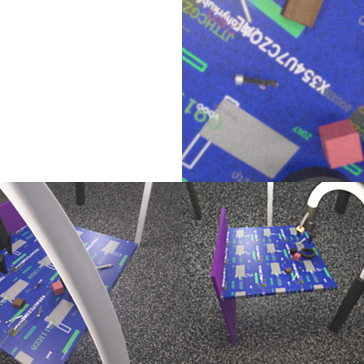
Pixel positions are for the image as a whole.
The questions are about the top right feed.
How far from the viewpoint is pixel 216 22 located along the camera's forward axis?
0.32 m

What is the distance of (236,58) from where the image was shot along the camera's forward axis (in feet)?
1.10

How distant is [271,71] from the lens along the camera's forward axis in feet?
1.12

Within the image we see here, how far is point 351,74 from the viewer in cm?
35.1

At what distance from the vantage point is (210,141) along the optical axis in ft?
1.19

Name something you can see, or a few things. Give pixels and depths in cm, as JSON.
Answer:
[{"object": "cube", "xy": [341, 143], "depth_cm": 33.6}, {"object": "block", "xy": [302, 2], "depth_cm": 29.6}, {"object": "bolt", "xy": [254, 80], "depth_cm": 33.5}]
